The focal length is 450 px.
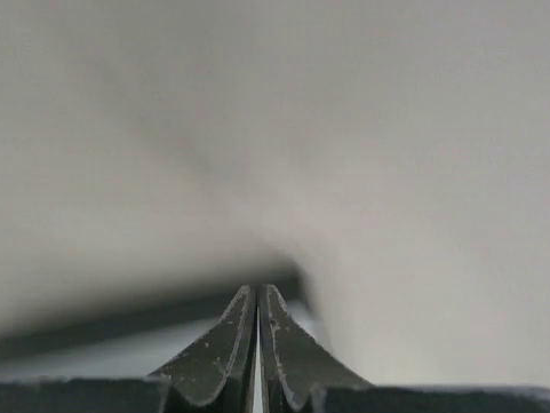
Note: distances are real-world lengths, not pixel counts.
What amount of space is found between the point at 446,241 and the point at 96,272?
15.6 cm

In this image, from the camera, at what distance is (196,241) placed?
0.626 ft

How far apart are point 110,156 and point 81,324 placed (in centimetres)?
9.5

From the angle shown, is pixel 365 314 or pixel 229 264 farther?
pixel 365 314

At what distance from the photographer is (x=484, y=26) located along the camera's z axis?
0.490ft

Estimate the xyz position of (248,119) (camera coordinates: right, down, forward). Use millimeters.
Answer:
(-9, -31, 163)

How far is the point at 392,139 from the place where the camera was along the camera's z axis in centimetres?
16.9

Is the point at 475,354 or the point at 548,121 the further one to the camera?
the point at 475,354

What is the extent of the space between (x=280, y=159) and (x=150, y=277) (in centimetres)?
8.2

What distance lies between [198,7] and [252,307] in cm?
9.4

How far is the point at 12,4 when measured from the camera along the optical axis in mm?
140

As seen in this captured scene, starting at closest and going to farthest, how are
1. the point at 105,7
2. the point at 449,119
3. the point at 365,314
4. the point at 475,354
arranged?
1. the point at 105,7
2. the point at 449,119
3. the point at 365,314
4. the point at 475,354

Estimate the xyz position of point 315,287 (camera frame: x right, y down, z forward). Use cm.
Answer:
(1.9, 3.8, 20.8)

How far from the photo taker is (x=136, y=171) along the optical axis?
0.172 metres

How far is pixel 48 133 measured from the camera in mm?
162

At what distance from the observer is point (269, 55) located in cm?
15.1

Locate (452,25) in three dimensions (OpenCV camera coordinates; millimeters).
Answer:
(58, -59, 149)

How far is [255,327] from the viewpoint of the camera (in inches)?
4.19

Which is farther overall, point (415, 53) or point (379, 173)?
point (379, 173)

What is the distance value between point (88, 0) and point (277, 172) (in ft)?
0.277

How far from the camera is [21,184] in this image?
0.567 ft

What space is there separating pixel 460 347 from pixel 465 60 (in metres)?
0.153

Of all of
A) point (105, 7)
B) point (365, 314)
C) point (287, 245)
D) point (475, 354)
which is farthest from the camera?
point (475, 354)
